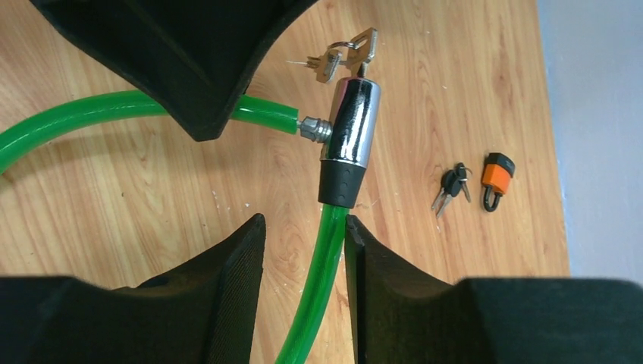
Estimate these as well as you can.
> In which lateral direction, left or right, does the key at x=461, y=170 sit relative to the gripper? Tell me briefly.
Right, judging by the image.
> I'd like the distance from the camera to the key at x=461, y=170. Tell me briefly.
Estimated at 38.5 centimetres.
